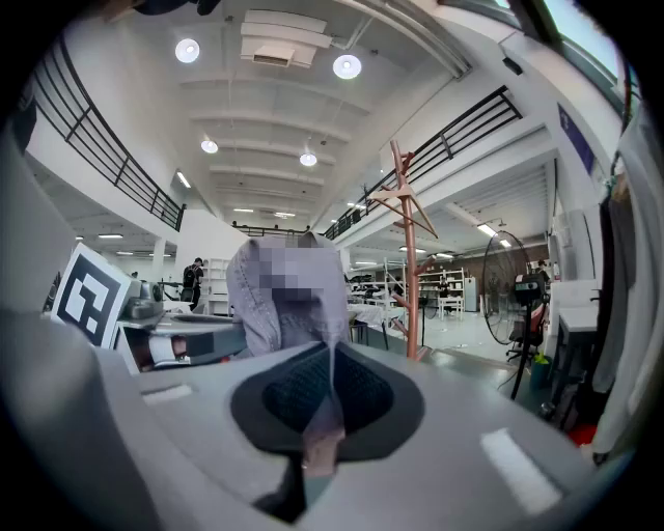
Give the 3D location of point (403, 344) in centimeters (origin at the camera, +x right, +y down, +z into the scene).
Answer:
(128.9, 148.9, 263.2)

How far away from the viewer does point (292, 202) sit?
7122 mm

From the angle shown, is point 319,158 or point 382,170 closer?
point 382,170

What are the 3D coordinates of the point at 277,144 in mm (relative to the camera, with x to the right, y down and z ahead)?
(-1909, -4069, 4315)

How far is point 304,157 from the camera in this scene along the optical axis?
4.062 meters

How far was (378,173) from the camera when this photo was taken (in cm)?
418.0

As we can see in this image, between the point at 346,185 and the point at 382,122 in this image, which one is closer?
the point at 382,122

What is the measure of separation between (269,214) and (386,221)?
6.063 meters

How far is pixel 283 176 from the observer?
562.7 centimetres

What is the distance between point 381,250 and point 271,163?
5215mm

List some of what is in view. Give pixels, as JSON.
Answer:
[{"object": "rack", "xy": [407, 254]}, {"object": "cloth", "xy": [288, 296]}]

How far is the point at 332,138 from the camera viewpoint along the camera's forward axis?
13.806ft

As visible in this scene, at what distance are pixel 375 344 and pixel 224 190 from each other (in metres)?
8.205

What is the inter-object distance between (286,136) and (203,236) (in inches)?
165.14

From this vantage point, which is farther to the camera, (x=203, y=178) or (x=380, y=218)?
(x=203, y=178)

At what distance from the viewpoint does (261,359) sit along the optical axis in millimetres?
73

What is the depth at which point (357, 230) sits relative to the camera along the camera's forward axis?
438.2 centimetres

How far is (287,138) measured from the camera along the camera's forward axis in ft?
13.529
